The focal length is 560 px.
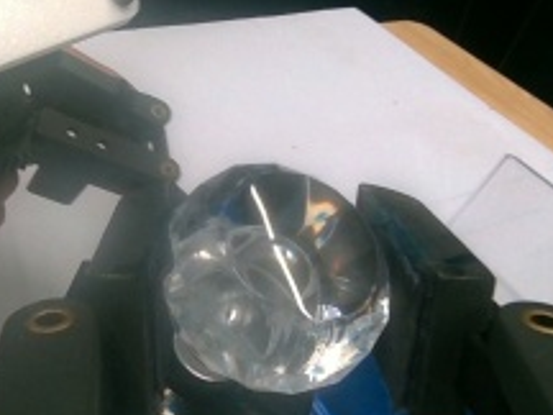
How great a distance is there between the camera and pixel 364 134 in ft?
1.395

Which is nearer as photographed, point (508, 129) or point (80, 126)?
point (80, 126)

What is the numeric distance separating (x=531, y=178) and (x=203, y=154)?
0.645 ft

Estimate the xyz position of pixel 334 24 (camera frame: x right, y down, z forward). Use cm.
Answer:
(5.6, -18.3, 56.8)

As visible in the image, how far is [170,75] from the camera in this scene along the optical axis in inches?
17.17

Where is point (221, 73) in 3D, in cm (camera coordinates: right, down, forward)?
(-4.6, -10.9, 45.3)

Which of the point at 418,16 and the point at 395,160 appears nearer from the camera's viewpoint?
the point at 395,160

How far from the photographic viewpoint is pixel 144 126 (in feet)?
0.622

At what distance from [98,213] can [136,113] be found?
13.9 cm

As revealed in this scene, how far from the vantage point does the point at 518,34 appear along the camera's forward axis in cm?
142.4

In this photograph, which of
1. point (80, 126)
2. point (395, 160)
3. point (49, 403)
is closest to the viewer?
point (49, 403)

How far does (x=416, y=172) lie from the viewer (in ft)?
1.314

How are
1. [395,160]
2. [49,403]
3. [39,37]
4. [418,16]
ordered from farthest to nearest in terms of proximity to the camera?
[418,16]
[395,160]
[39,37]
[49,403]

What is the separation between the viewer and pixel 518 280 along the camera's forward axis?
25.9 centimetres

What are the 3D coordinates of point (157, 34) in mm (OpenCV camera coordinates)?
(-105, -152, 483)

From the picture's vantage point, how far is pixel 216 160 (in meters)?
0.368

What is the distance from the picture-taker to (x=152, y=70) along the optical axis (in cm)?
43.8

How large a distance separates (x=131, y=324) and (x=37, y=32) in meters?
0.070

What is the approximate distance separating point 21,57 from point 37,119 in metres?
0.059

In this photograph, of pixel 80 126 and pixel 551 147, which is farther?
pixel 551 147

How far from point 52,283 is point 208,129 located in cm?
16.6

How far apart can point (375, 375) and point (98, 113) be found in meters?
0.163

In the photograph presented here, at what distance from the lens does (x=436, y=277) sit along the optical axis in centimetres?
7.8
